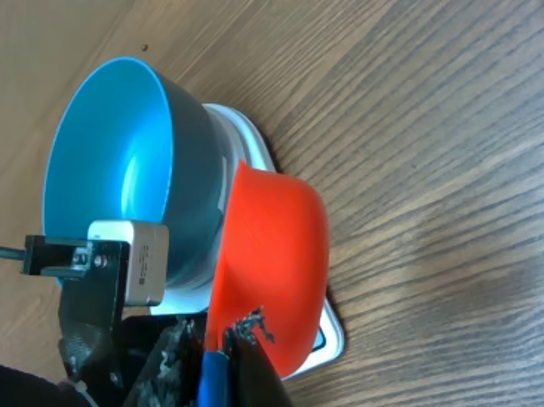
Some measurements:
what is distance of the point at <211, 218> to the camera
~11.8 inches.

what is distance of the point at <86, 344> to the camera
~9.2 inches.

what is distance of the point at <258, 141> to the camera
~13.4 inches.

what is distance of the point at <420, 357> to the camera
~10.6 inches.

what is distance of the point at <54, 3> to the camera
~19.6 inches.

